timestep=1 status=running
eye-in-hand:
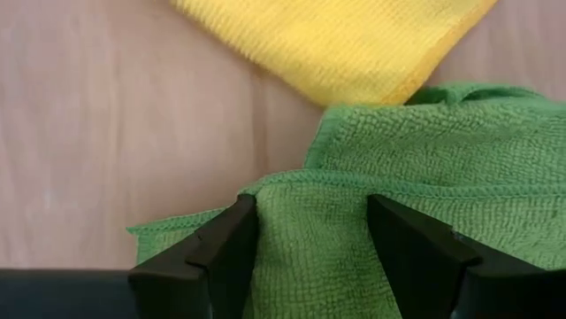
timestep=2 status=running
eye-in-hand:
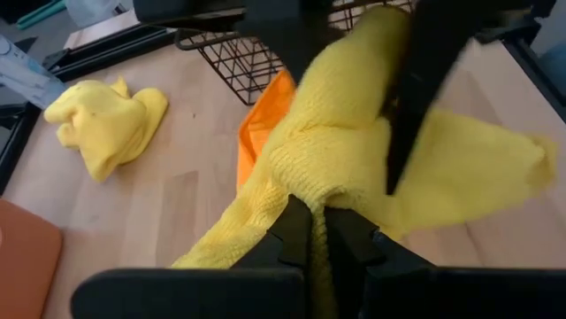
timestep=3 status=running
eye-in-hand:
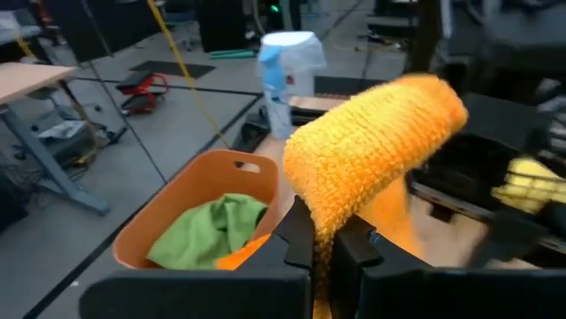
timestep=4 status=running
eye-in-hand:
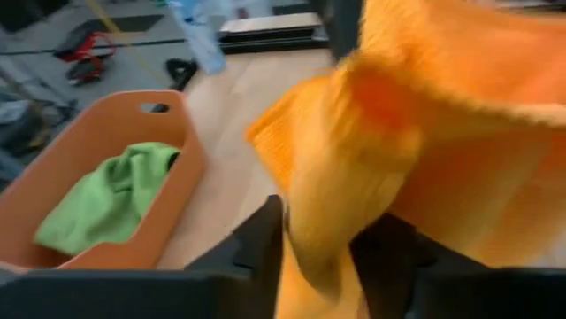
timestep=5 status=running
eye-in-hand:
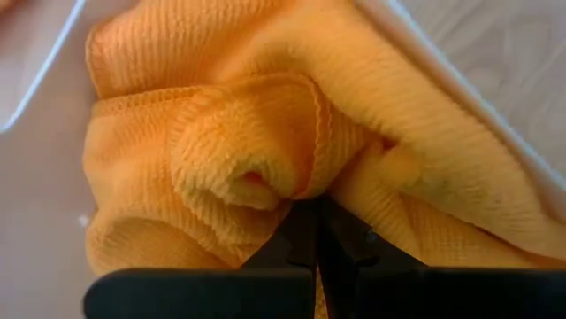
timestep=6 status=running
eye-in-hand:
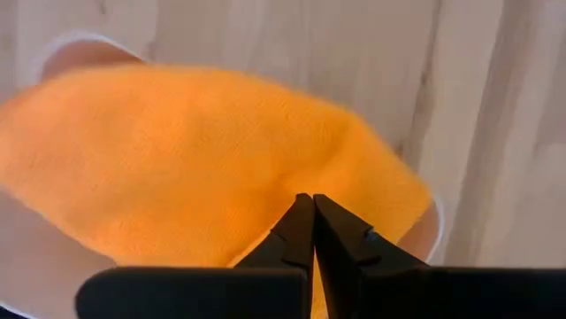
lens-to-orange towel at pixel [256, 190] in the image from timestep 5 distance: 0.093 meters
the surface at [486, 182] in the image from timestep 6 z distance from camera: 0.228 meters
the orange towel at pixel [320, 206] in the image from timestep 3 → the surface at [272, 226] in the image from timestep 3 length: 0.482 meters
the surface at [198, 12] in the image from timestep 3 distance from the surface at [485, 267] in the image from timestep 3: 5.317 meters
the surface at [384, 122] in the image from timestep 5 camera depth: 0.089 meters
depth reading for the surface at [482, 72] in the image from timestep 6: 0.216 meters
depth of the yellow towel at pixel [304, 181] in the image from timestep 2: 0.090 meters
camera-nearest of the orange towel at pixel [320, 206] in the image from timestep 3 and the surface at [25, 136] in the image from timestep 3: the orange towel at pixel [320, 206] in the image from timestep 3
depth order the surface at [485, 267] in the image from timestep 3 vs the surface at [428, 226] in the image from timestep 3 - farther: the surface at [428, 226] in the image from timestep 3
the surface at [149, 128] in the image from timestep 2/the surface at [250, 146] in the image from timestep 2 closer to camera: the surface at [250, 146] in the image from timestep 2
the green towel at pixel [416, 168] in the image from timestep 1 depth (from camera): 0.103 meters
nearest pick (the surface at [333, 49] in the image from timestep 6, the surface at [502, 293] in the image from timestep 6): the surface at [502, 293] in the image from timestep 6
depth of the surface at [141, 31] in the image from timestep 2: 0.558 meters
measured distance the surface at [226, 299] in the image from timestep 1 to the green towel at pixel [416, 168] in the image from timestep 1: 0.076 meters
